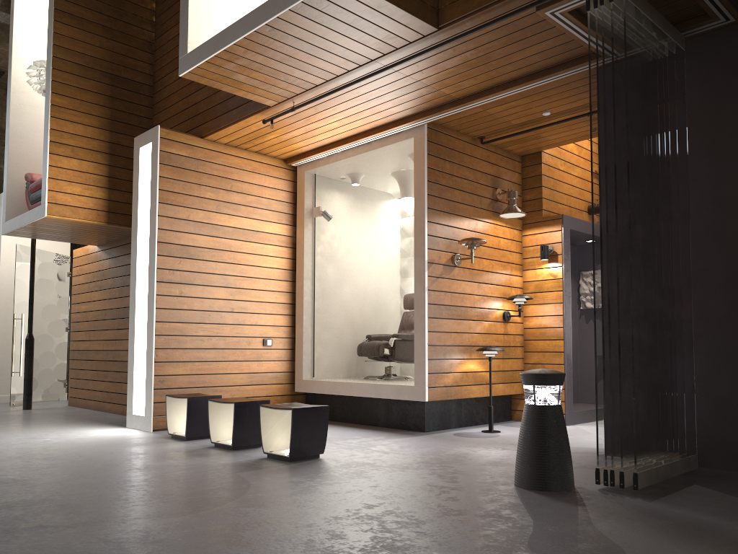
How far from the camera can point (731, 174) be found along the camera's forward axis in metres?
4.39

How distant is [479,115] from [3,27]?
6649mm

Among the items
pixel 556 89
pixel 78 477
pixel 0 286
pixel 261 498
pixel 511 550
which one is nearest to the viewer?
pixel 511 550

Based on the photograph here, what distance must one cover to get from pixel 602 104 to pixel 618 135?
23 centimetres

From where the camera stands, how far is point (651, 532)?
9.31 feet

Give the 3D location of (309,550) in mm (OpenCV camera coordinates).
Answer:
(-239, 972, 2568)

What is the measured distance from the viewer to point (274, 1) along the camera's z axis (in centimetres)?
434

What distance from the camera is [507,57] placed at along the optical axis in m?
4.92

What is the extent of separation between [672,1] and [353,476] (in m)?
3.70

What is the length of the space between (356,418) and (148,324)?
240cm

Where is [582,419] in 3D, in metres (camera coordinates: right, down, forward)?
(2.39, 1.23, 7.14)

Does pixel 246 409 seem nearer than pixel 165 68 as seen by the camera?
Yes

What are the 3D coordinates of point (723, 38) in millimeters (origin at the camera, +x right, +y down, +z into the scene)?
(2487, -1893, 4473)

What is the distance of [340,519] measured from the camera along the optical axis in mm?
3041

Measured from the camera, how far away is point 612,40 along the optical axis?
382 cm

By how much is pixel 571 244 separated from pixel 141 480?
6131 millimetres

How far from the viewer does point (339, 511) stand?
321 centimetres

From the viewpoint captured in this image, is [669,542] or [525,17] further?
[525,17]

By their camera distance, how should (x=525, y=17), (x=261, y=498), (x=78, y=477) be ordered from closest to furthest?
(x=261, y=498) → (x=78, y=477) → (x=525, y=17)

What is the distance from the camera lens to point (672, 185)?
418cm

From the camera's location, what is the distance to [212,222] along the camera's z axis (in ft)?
22.5

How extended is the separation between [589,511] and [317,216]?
203 inches

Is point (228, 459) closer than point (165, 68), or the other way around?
point (228, 459)
